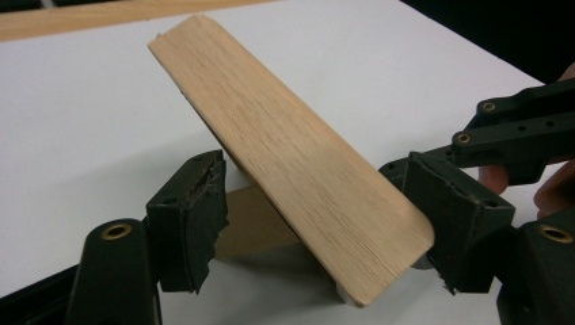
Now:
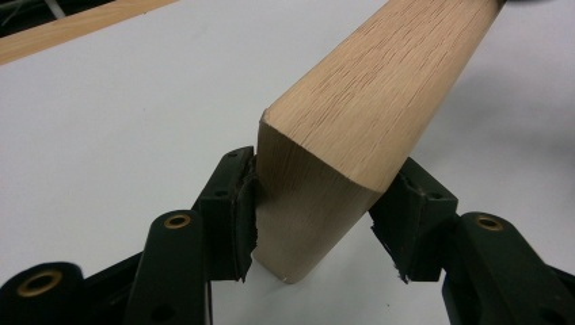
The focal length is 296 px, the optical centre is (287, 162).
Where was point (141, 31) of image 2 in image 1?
[142, 37]
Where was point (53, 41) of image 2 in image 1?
[47, 29]
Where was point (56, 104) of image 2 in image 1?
[45, 94]
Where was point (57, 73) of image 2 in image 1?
[50, 63]
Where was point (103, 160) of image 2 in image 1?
[88, 156]
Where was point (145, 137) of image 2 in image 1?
[134, 140]
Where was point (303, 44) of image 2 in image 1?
[294, 76]
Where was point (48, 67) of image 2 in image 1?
[41, 54]
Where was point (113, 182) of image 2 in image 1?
[96, 179]
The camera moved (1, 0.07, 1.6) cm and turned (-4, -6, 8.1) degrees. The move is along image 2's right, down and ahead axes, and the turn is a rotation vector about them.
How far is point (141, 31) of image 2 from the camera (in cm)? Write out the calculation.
Same point in image 1: (142, 37)
Lens distortion: small
With the camera's turn undone = (142, 37) rotated by (4, 6, -8.1) degrees = (158, 38)
Disparity in x = 158 − 141 = 17 px
Pixels from centre = 158 − 287 = -129 px
Depth = (focal length × move right − pixels from centre × move ahead) ÷ disparity = (296 × 1 − (-129) × 1.6) ÷ 17 = (296 − (-206.4)) ÷ 17 = 502.4 ÷ 17 = 29.6 cm
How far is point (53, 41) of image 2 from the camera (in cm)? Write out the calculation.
Same point in image 1: (47, 29)
Lens distortion: small
With the camera's turn undone = (47, 29) rotated by (4, 6, -8.1) degrees = (72, 47)
Disparity in x = 72 − 53 = 19 px
Pixels from centre = 72 − 287 = -215 px
Depth = (focal length × move right − pixels from centre × move ahead) ÷ disparity = (296 × 1 − (-215) × 1.6) ÷ 19 = (296 − (-344)) ÷ 19 = 640 ÷ 19 = 33.7 cm
